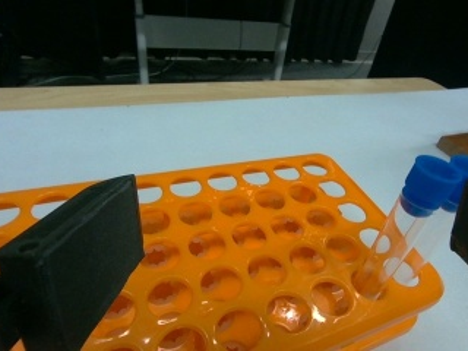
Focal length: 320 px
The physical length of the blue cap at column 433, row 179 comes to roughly 0.9 in.
